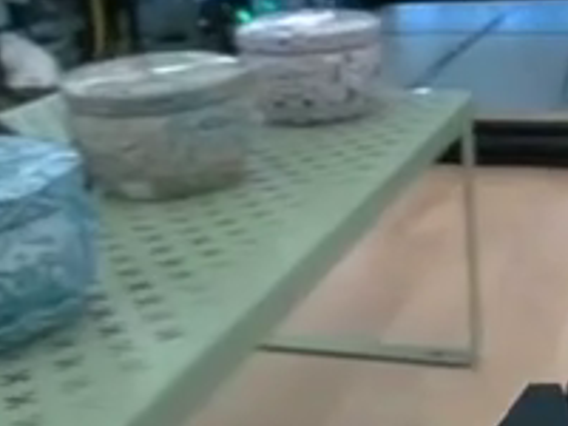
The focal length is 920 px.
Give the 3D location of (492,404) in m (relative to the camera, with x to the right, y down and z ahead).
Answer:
(0.098, 0.090, 0.419)

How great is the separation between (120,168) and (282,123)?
100mm

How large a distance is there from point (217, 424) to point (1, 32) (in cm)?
474.2

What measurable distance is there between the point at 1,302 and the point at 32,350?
17 mm

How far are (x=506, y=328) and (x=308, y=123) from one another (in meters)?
0.177

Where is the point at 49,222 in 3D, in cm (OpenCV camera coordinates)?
(-5.0, 0.3, 21.9)

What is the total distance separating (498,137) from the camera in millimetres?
771

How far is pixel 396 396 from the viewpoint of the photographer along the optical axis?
43.8cm

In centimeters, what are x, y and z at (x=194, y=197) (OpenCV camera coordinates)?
(-2.8, -0.5, 32.2)

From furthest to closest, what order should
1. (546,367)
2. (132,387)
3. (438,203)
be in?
(438,203) → (546,367) → (132,387)

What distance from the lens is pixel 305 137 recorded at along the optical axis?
37.8cm

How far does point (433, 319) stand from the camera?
510 millimetres

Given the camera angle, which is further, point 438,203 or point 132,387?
point 438,203

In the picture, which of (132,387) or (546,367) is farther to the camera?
(546,367)

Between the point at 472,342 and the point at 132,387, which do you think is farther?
the point at 472,342

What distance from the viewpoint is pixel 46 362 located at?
0.716ft

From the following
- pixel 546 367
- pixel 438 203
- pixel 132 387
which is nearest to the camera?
pixel 132 387

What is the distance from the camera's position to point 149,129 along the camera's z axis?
0.308m

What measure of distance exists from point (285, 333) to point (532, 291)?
0.145 metres

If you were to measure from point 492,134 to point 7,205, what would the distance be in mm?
625

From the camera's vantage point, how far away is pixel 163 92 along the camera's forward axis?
305mm

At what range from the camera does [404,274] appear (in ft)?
1.868

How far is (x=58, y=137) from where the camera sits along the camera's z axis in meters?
0.420
